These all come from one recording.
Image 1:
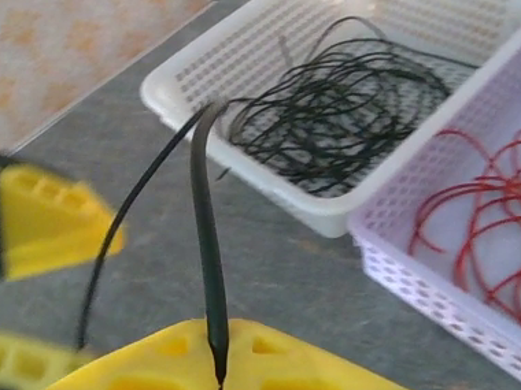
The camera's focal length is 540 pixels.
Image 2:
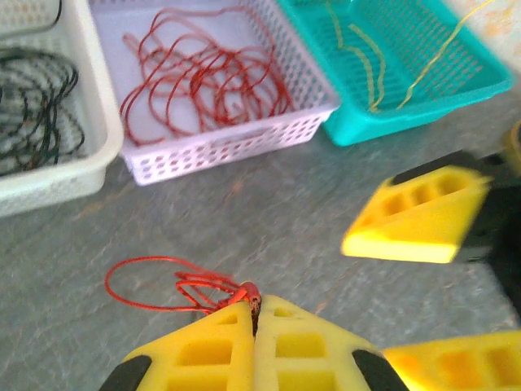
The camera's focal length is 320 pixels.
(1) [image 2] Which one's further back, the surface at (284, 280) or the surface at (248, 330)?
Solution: the surface at (284, 280)
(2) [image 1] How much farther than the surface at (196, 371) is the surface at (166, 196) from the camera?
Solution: I'd say 493 millimeters.
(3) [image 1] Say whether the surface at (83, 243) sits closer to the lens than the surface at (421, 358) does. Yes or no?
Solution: Yes.
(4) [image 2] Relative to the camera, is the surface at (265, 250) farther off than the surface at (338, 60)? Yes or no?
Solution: No.
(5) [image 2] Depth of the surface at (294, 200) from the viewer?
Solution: I'd estimate 398 millimeters.
